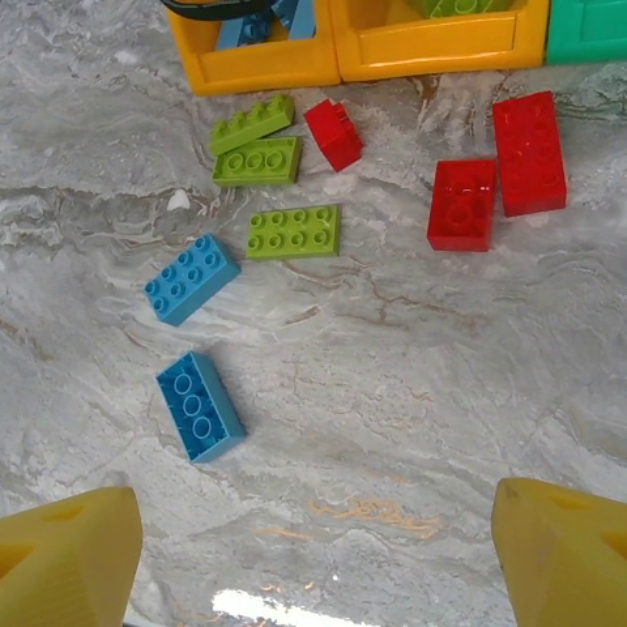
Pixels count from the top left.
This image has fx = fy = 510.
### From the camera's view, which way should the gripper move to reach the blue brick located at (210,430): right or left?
left

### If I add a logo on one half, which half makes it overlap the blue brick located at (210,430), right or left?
left

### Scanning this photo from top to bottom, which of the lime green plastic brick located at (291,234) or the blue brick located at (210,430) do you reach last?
the blue brick

